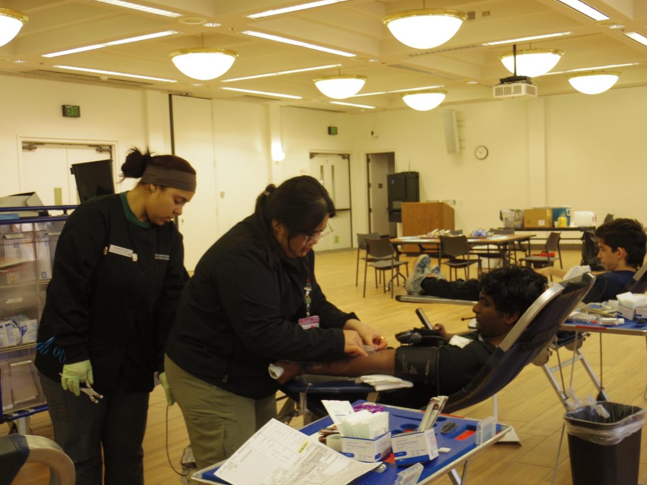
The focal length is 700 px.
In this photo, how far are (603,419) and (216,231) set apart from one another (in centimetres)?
1064

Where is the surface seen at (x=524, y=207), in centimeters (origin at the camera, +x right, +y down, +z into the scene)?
(415, -72, 1452)

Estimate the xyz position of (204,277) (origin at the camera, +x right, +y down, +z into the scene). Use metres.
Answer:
(-0.38, 0.11, 2.21)

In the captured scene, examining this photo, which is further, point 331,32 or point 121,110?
point 121,110

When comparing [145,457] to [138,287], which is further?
[145,457]

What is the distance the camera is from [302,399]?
2.47 meters

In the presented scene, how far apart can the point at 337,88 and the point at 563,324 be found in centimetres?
677

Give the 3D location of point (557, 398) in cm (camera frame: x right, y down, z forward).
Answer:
(161, 107, 482)

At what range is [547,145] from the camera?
14.2m

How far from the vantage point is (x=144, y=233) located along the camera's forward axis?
263 cm

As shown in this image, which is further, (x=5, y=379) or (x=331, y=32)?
(x=331, y=32)

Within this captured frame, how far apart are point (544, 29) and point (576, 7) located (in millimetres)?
1165

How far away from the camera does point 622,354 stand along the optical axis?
19.7ft

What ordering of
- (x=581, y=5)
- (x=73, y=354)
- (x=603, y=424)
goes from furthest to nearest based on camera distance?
(x=581, y=5), (x=603, y=424), (x=73, y=354)

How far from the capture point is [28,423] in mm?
4177

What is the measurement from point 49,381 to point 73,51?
6532mm

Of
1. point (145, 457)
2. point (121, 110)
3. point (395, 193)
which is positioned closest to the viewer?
point (145, 457)

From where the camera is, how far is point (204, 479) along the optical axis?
171 cm

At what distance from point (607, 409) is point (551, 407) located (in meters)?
1.54

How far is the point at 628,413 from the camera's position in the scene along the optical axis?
3.09m

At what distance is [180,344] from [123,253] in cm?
48

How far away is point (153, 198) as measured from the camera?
2.56 metres

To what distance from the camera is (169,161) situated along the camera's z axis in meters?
2.53
